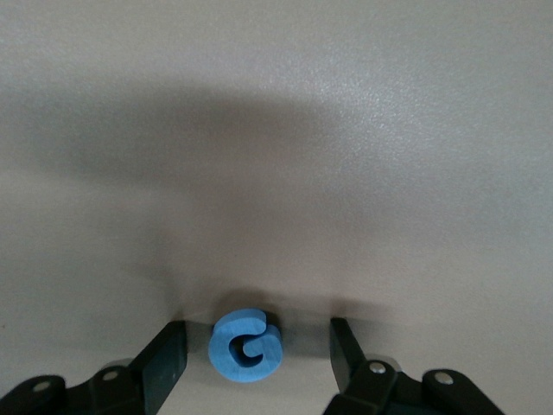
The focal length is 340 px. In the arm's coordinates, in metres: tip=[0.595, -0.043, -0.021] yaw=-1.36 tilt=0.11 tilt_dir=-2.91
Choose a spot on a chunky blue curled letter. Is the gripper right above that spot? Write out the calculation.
Chunky blue curled letter: pixel (245, 347)
Where the gripper would land: (256, 330)
Offset right in the picture ≈ -0.003 m
Offset up in the picture ≈ 0.007 m, ignoring height (the point only appears below the landing spot because of the viewpoint)
Picture right, in the arm's axes = (cos(yaw), sin(yaw)) = (cos(-1.36), sin(-1.36)) = (0.209, -0.978)
Picture up, in the arm's axes = (-sin(yaw), cos(yaw)) = (0.978, 0.209)
Move = offset right × picture right + offset up × picture up = -0.003 × (0.209, -0.978) + 0.007 × (0.978, 0.209) = (0.006, 0.004) m
Target = tip + move = (0.595, -0.043) + (0.006, 0.004) = (0.601, -0.039) m
Length of the move = √(0.006² + 0.004²) = 0.007 m
Lined up (within 0.02 m)? 0.007 < 0.02, so yes
